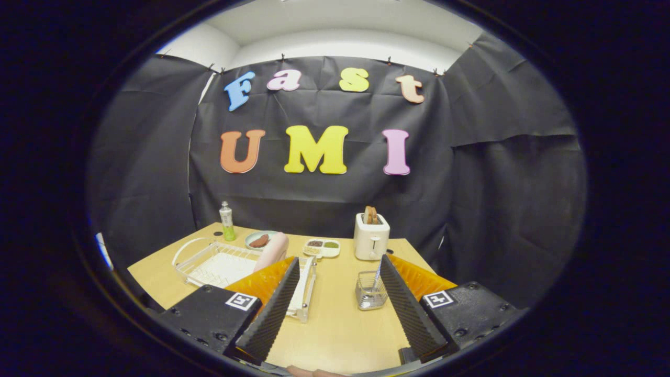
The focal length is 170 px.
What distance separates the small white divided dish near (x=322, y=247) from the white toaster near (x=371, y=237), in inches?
They're about 9.3 in apart.
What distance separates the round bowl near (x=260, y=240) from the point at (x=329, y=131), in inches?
They're about 28.5 in apart.
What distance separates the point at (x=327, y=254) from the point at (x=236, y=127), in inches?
They're about 38.5 in apart.
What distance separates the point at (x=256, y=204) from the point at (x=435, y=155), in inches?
They're about 44.2 in apart.
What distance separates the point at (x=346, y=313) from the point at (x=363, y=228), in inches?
They're about 13.8 in apart.
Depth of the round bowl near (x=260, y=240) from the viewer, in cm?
68.0 cm.
